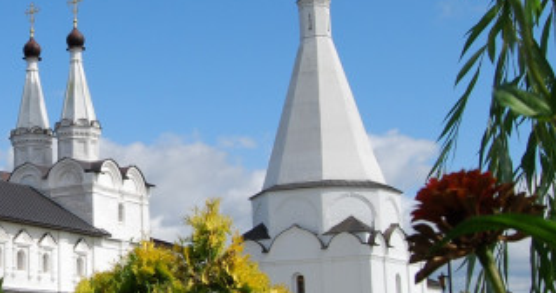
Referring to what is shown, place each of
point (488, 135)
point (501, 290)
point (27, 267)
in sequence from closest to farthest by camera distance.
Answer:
point (501, 290) → point (488, 135) → point (27, 267)

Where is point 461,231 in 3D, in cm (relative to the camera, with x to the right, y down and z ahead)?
(24, 11, 134)

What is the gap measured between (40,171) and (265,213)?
8.54 m

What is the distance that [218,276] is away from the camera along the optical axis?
656 cm

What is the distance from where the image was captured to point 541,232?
54.5 inches

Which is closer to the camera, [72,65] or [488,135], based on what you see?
[488,135]

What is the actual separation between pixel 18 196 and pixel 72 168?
2.74 meters

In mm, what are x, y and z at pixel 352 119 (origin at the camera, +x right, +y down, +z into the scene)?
(2623, -960, 35416)

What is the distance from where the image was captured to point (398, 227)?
35155mm

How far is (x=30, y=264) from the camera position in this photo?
103 feet

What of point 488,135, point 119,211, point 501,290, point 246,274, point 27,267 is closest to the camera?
point 501,290

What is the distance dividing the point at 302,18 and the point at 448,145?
32795mm

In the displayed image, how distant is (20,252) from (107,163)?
6067mm

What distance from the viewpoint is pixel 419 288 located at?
35921 millimetres

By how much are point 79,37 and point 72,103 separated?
3.27m

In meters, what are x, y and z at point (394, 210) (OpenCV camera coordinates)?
(4.08, 2.23, 35.63)

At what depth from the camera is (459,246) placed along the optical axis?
1545mm

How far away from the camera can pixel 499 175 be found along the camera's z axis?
3.91 meters

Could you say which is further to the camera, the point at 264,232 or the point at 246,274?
the point at 264,232

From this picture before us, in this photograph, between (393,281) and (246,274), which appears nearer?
(246,274)

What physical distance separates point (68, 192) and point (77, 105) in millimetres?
3978

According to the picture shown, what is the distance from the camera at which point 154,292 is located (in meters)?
6.50

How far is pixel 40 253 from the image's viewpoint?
31927mm
